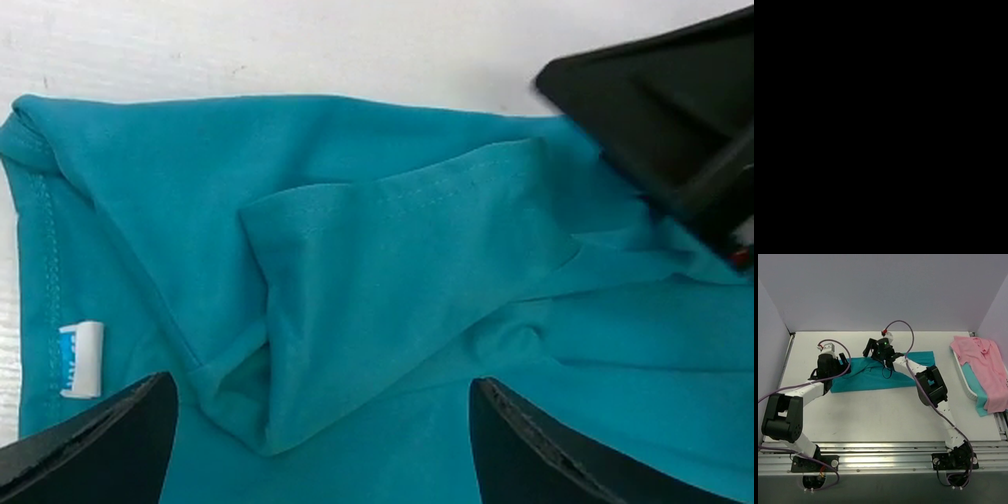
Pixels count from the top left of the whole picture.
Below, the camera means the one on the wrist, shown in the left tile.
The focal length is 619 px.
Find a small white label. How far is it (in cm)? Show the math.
Position in the image: (79, 360)
Edge pixels: (81, 322), (81, 399)
Apparent span = 399 - 322 = 77 px
Physical span ~ 2.7 cm
Distance = focal length * physical span / apparent span = 619 * 2.7 / 77 = 21.7 cm
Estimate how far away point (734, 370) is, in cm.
31.1
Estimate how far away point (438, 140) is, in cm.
26.4
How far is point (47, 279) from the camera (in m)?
0.214
